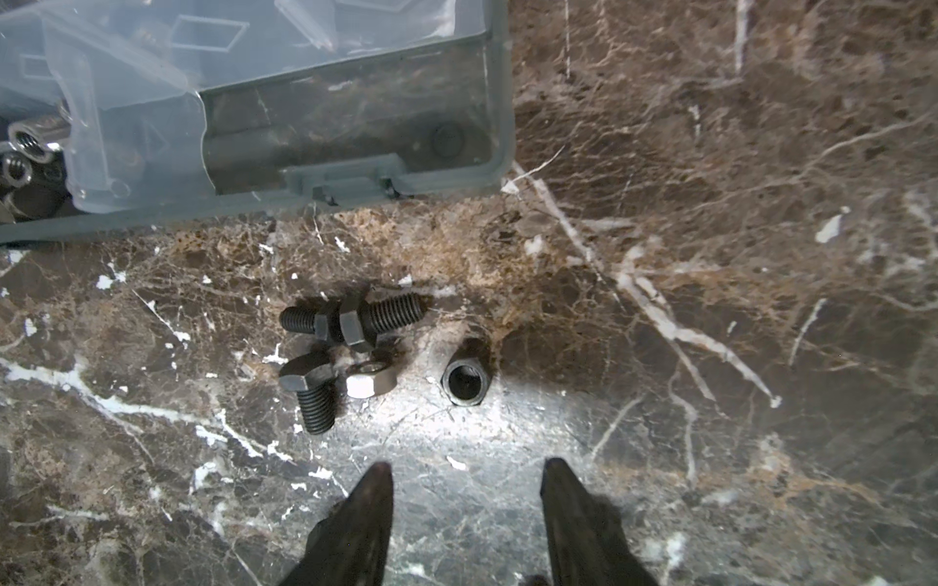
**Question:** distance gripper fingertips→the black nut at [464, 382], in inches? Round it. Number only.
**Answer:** 2

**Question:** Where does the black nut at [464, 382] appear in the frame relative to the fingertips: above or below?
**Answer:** above

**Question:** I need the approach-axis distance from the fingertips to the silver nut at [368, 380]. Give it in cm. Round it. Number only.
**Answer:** 5

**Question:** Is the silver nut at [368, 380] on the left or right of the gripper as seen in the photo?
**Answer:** left

